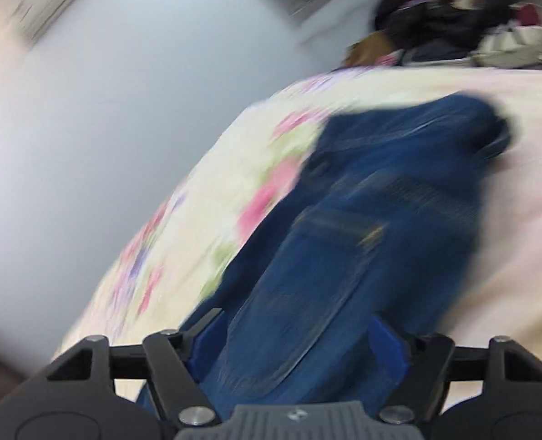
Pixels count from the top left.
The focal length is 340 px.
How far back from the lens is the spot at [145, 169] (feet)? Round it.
7
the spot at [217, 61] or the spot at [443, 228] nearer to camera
spot at [443, 228]
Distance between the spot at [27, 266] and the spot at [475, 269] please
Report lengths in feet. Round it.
9
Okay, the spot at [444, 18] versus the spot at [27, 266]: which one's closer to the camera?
spot at [444, 18]
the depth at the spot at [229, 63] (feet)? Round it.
7
